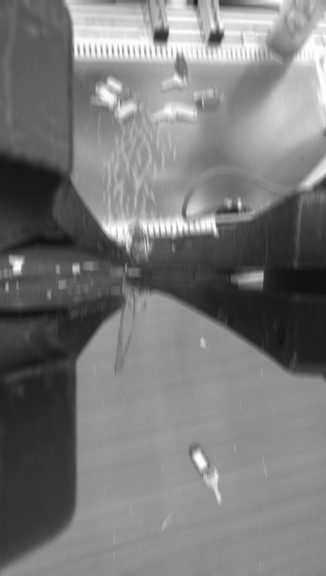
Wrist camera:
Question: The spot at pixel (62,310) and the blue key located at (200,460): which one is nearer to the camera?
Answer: It looks like the spot at pixel (62,310) is nearer.

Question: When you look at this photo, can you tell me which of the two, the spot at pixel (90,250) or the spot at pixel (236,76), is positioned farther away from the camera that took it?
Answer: The spot at pixel (236,76), by depth.

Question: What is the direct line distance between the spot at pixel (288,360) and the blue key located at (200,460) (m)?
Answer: approx 0.488 meters

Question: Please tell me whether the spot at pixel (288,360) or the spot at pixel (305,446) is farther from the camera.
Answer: The more distant is the spot at pixel (305,446).

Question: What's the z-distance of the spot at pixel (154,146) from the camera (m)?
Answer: The depth is 0.556 meters.

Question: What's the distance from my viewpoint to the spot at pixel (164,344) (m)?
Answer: 0.508 meters, roughly.

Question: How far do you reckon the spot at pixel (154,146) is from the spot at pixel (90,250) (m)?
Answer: Just about 0.525 meters.

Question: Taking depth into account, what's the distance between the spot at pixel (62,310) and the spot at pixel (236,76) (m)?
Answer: I'd say 0.719 meters.

